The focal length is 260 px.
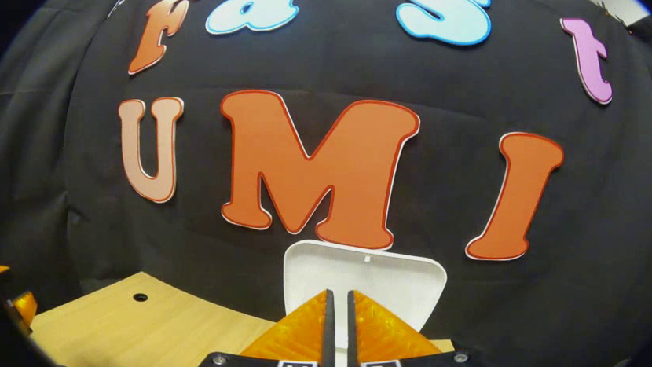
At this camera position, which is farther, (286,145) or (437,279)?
(286,145)

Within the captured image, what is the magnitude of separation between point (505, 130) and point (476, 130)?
0.190 feet

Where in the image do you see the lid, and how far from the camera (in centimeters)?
(368, 273), 23.9 centimeters

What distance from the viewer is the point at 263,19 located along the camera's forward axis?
1.210 ft

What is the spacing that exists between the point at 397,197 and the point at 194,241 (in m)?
0.48

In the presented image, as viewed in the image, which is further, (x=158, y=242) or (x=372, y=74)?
(x=158, y=242)

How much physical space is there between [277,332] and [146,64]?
2.272ft

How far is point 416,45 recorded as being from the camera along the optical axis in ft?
1.09

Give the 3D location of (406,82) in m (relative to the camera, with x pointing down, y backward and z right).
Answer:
(-0.179, -0.351, 0.124)

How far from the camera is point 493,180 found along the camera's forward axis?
1.176 ft

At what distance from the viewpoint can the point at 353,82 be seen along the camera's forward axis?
0.37 m

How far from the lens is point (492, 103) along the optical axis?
328mm

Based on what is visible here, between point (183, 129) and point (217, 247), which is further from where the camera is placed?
point (217, 247)

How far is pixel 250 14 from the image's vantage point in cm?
37.1

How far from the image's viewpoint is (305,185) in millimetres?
421

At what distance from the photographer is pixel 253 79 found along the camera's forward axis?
39.6 cm

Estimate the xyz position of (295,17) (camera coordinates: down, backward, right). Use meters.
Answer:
(-0.337, -0.358, -0.059)

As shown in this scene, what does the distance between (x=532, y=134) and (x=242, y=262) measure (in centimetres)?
65.3
